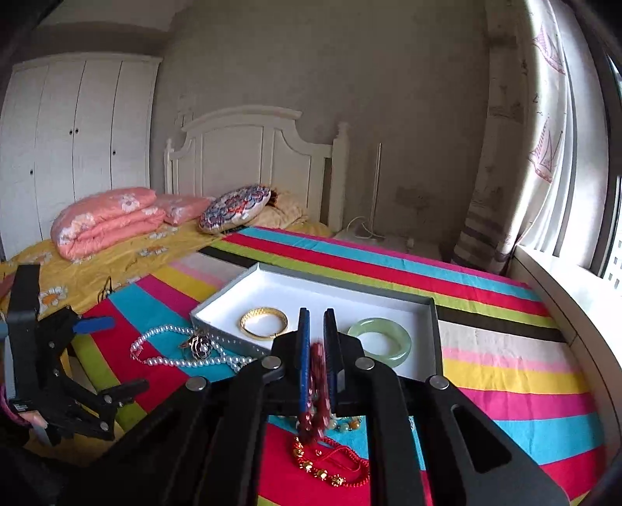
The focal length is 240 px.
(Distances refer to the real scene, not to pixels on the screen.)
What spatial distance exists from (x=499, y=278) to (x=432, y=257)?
504mm

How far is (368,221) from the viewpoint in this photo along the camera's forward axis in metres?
1.189

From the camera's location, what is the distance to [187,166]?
1.591 meters

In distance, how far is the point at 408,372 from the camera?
23.4 cm

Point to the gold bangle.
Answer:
(264, 322)

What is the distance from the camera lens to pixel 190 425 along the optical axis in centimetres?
5.0

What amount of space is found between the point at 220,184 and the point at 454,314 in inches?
62.05

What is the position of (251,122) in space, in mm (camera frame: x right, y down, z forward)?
(-370, -819, 1268)

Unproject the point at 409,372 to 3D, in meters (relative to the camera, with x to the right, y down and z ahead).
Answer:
(0.110, 0.130, 0.235)

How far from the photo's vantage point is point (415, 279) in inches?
17.73

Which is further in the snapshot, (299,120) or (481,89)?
(299,120)

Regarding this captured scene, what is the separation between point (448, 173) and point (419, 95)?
418mm

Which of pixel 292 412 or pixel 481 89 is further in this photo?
pixel 481 89

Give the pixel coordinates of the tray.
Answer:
(433,311)

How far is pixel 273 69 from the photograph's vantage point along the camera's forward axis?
113.3cm

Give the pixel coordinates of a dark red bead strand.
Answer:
(316, 373)

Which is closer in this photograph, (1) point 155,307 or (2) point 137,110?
(1) point 155,307

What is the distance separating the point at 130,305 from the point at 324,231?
98.4 cm

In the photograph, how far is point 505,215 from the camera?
0.650 metres

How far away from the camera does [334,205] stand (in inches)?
49.08
